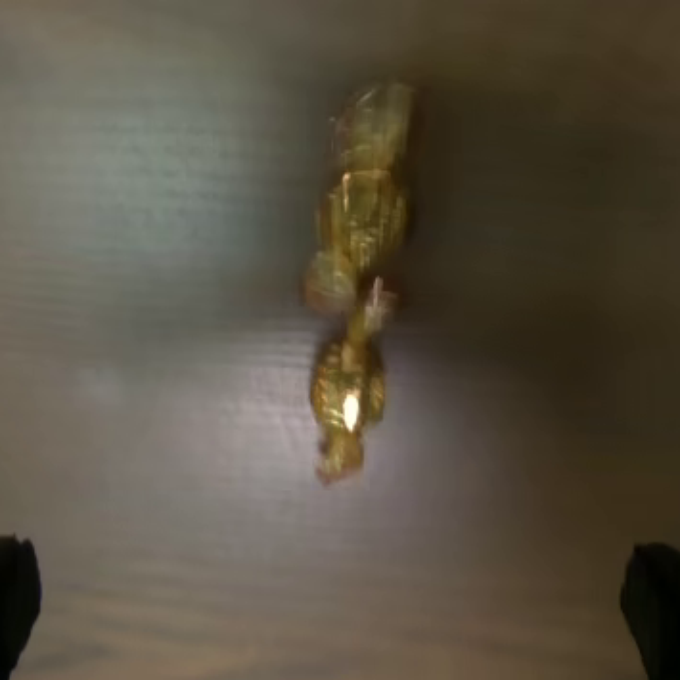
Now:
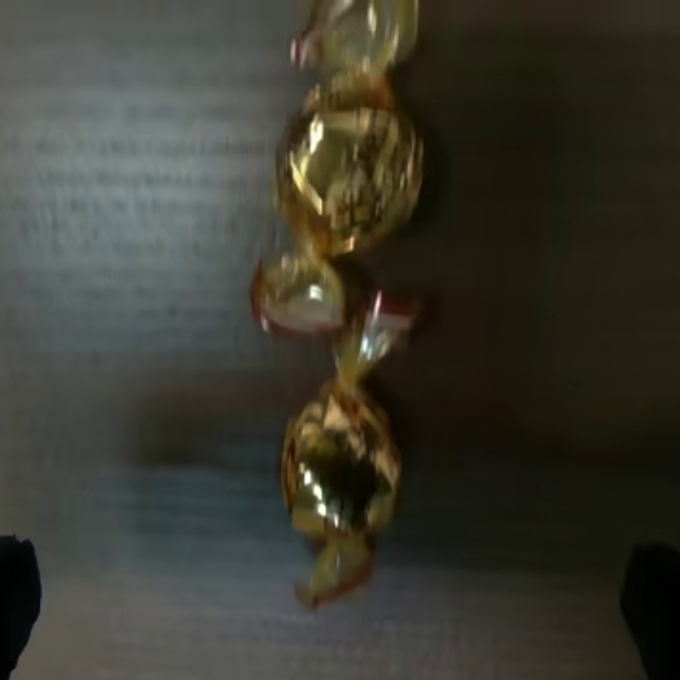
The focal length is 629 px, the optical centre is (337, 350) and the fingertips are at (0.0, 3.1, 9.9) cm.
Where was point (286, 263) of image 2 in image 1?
[321, 255]
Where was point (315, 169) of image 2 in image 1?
[343, 221]
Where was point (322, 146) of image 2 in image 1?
[348, 209]
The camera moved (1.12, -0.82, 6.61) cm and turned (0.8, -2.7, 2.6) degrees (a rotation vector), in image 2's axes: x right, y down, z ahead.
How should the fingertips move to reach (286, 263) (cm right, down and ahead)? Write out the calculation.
Match in image 1: (321, 255)
Lens distortion: small
Without the rotation = (321, 255) rotated by (-0.8, 2.7, -2.6) degrees = (347, 264)
Disparity in x = 347 - 286 = 61 px
Pixels from centre = 347 - 337 = 10 px
Depth = (focal length * move right - pixels from centre * move ahead) / disparity = (629 * 1.12 - 10 * 6.61) / 61 = (704.48 - 66.1) / 61 = 638.38 / 61 = 10.5 cm
Right of the camera = (x - centre x) * depth / focal length = (286 - 337) * 10.5 / 629 = -0.9 cm
Down from the camera = (y - centre y) * depth / focal length = (263 - 350) * 10.5 / 629 = -1.5 cm
Offset = (right, down, depth) - fingertips = (-0.9, -1.5, 10.5) - (0.0, 3.1, 9.9) = (-0.9, -4.6, 0.6) cm
Between the fingers? no
